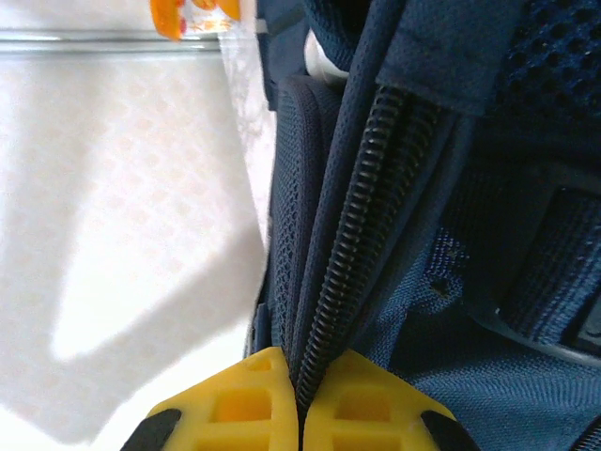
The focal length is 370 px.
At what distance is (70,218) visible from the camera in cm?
61.5

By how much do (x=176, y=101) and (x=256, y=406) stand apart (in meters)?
0.720

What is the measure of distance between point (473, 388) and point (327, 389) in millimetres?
64

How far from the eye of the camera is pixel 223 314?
70.3 centimetres

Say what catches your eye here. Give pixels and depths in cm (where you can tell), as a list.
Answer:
- bag (488, 282)
- zip (376, 207): 6.4 cm

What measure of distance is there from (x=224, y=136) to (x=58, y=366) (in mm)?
491

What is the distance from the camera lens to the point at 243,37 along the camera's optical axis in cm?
54.0

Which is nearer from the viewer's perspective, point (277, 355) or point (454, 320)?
point (277, 355)

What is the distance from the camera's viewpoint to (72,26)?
0.579 m

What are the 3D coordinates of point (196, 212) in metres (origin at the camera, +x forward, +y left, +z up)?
(0.698, 0.196, 0.030)

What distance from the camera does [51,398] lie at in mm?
583

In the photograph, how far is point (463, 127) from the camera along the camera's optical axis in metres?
0.061

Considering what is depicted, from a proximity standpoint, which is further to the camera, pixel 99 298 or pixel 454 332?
pixel 99 298

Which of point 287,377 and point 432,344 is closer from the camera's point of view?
point 287,377

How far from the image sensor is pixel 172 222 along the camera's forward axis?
679mm

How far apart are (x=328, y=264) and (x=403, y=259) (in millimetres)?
15

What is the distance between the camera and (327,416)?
0.062 m

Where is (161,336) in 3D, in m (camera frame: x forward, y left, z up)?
(0.657, 0.249, -0.193)
